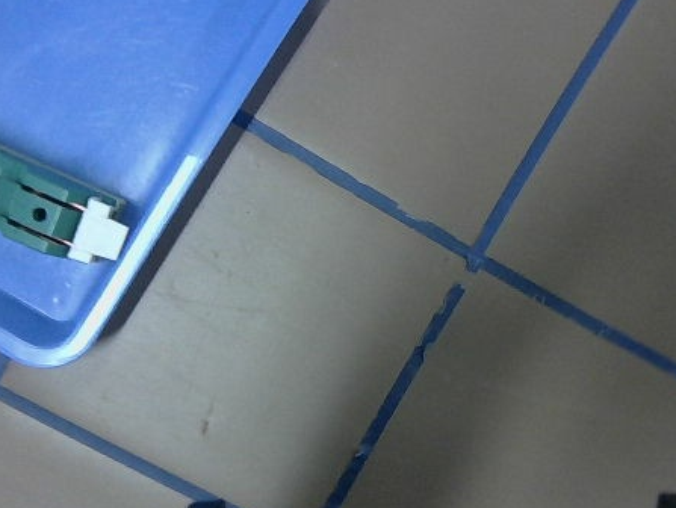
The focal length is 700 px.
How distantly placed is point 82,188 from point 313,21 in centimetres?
18.4

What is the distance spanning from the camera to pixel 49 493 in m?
0.496

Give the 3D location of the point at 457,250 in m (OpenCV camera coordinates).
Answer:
(0.082, -0.003, 0.474)

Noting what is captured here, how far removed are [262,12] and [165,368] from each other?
24.7cm

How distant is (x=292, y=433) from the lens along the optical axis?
48.8 centimetres

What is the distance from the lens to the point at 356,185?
472 mm

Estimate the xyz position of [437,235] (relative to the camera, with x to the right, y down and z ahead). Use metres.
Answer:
(0.068, -0.013, 0.474)

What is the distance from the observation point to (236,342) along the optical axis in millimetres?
484

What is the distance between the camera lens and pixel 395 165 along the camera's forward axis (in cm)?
47.0

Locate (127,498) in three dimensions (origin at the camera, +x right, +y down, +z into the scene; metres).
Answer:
(-0.146, 0.170, 0.495)

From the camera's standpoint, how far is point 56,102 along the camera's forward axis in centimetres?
47.2

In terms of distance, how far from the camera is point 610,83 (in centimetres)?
46.2

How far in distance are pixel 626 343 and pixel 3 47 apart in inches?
18.21

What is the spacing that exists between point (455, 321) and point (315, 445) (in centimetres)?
13.1

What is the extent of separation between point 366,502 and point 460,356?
123 millimetres

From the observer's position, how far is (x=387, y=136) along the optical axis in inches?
18.46

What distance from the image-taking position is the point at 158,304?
48.3 centimetres

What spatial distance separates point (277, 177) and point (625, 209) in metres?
0.238
